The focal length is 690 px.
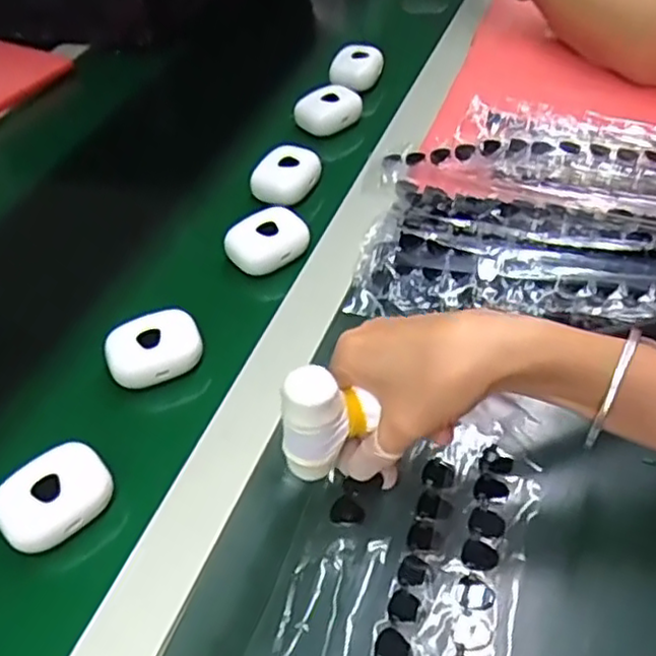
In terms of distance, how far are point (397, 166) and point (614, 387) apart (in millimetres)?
293

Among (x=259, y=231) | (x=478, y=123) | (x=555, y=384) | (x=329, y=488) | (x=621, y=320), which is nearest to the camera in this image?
(x=555, y=384)

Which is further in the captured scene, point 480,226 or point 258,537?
point 480,226

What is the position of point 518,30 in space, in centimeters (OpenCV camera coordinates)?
(18.6, -29.0, 67.2)

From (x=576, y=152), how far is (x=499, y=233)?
12.9 cm

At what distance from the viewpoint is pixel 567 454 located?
0.420 metres

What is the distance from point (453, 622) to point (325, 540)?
7.3 centimetres

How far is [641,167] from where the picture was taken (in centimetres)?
49.2

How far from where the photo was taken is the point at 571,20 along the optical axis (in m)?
0.629

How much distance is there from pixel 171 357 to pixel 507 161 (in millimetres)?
289

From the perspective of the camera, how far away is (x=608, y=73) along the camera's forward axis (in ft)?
2.000

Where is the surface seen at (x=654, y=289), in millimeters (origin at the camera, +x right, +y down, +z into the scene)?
(191, -22, 403)

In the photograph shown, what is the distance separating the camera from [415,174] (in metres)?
0.534

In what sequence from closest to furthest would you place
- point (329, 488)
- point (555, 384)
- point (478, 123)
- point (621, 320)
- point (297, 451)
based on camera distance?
point (555, 384)
point (297, 451)
point (329, 488)
point (621, 320)
point (478, 123)

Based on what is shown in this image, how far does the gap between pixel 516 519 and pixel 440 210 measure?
8.00 inches

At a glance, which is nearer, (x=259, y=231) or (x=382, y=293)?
(x=382, y=293)

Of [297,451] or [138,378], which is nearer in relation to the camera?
[297,451]

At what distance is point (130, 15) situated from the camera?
74.6cm

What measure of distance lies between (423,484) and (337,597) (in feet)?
0.247

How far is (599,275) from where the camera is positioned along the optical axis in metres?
0.409

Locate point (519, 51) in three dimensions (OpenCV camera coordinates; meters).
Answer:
(0.180, -0.261, 0.648)

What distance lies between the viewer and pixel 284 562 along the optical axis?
1.130ft

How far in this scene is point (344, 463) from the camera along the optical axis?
352 millimetres
